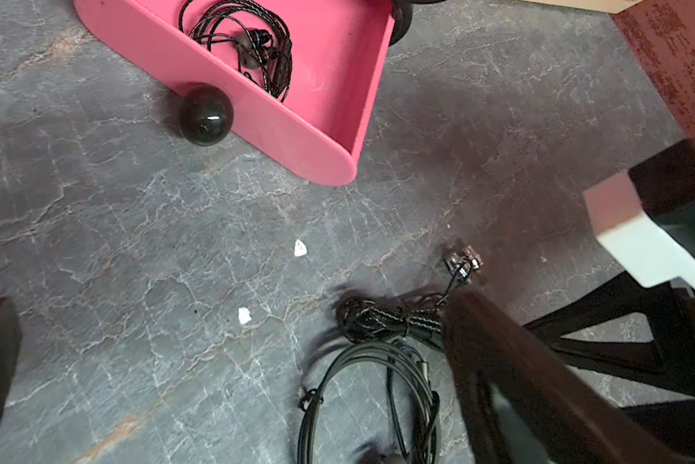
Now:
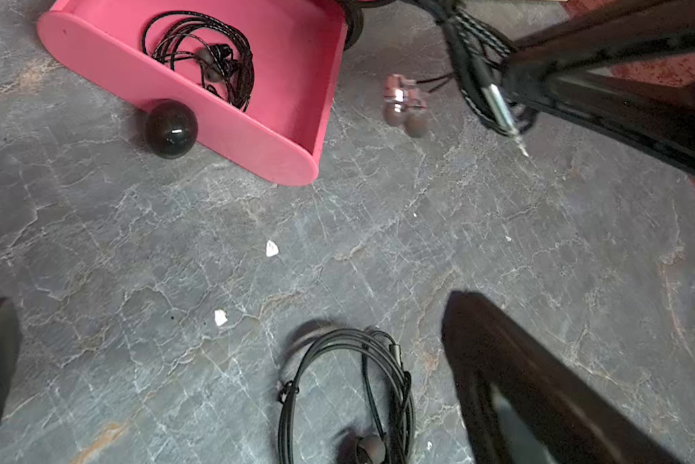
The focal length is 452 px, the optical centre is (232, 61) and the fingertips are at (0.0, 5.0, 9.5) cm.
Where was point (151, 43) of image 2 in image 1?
[188, 22]
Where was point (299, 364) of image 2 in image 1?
[325, 373]
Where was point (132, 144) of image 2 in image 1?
[163, 127]
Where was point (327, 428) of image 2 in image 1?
[348, 442]
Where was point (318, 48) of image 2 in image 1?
[361, 42]
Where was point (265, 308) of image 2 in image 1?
[291, 310]
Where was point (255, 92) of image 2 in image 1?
[292, 83]
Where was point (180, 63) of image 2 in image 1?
[217, 46]
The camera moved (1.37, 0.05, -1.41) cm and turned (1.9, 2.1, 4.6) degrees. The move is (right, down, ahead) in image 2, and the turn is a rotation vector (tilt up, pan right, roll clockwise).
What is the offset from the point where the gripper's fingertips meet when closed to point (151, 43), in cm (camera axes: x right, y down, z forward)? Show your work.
Same point in image 1: (188, 22)
Lens distortion: small
With the camera's turn undone = (188, 22) rotated by (-1.9, -2.1, -4.6) degrees = (169, 41)
Shift in x = 169 - 151 = 18 px
Pixels from centre = 169 - 232 = -63 px
Depth = (focal length * move right - pixels from centre * move ahead) / shift = (452 * 1.37 - (-63) * (-1.41)) / 18 = (619.24 - 88.83) / 18 = 530.41 / 18 = 29.5 cm
Right of the camera = (x - centre x) * depth / focal length = (151 - 232) * 29.5 / 452 = -5.3 cm
Down from the camera = (y - centre y) * depth / focal length = (43 - 61) * 29.5 / 452 = -1.2 cm
From the fingertips = (right, down, depth) - fingertips = (-5.3, -1.2, 29.5) - (0.0, 5.0, 9.5) = (-5.3, -6.2, 20.0) cm
Is that point where the fingertips would close? no
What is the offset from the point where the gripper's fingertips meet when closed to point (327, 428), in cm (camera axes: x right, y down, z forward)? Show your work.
Same point in image 1: (348, 442)
Lens distortion: small, but non-square pixels can throw off triangulation
Depth by eye ~ 23.1 cm
Right of the camera ~ 4.9 cm
Down from the camera ~ 17.6 cm
From the fingertips = (right, down, depth) - fingertips = (4.9, 17.6, 23.1) - (0.0, 5.0, 9.5) = (4.9, 12.6, 13.6) cm
Is that point where the fingertips would close? no
